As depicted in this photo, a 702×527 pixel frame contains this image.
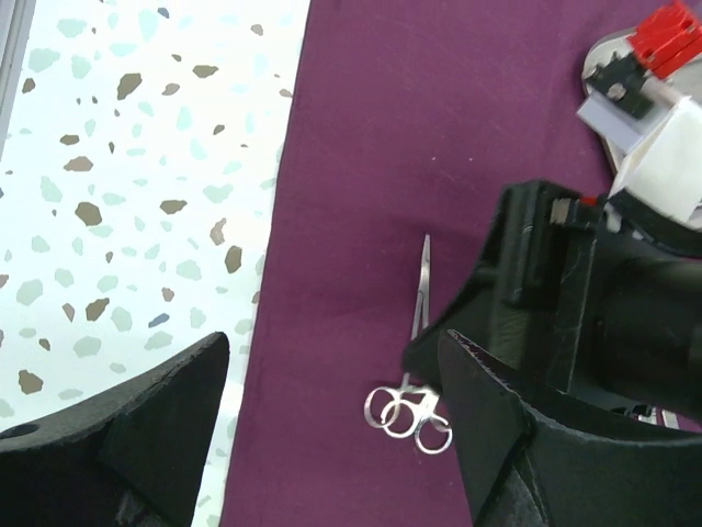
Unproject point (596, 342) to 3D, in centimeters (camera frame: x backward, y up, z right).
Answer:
(-15.9, -2.8, 8.9)

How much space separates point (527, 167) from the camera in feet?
1.081

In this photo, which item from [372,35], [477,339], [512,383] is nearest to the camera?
[512,383]

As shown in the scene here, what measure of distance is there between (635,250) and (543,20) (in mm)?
261

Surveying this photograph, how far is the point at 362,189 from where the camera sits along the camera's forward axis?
0.323 m

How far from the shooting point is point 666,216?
161mm

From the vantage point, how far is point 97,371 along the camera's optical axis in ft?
1.005

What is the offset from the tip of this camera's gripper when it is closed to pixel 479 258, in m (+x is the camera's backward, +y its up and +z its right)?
(-0.041, 0.028, 0.062)

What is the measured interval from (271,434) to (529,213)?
0.238 m

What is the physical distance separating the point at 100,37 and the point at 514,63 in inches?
12.71

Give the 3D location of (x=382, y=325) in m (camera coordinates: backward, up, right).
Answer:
(-0.316, -0.043, 0.018)

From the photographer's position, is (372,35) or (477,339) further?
(372,35)

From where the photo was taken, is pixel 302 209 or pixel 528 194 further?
pixel 302 209

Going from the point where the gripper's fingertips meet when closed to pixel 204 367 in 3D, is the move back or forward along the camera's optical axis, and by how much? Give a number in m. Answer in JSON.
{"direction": "back", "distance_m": 0.025}

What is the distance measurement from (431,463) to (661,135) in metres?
0.252

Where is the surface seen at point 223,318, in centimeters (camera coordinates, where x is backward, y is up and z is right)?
(-31.2, -3.8, -9.9)

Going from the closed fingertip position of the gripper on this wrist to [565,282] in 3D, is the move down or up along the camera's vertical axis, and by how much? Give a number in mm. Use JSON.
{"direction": "up", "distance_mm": 18}

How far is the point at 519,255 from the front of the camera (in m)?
0.164

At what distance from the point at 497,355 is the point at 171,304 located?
0.787 feet

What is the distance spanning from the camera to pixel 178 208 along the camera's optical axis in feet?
1.039

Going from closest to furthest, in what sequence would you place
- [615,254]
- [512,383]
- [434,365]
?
[512,383]
[615,254]
[434,365]

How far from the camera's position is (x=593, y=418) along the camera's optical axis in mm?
75

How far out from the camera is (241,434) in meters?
0.306

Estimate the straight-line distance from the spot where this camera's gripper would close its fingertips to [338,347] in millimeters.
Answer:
169

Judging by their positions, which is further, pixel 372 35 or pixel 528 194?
pixel 372 35

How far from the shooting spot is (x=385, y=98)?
1.079ft

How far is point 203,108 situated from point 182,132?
0.024 metres
